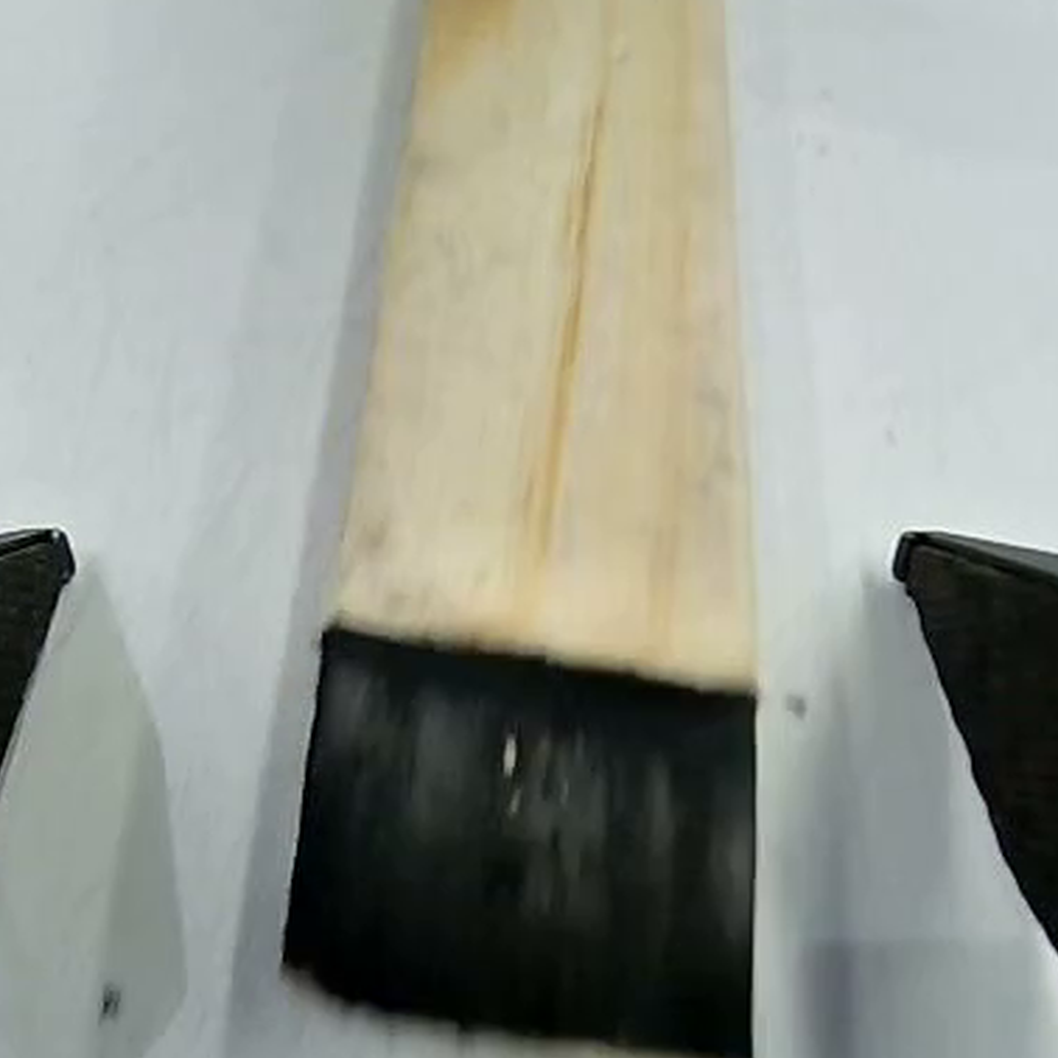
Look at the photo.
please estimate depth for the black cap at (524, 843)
The black cap at (524, 843) sits about 7.8 centimeters away.

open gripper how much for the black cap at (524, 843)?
About 4.4 centimeters, judging by the image.

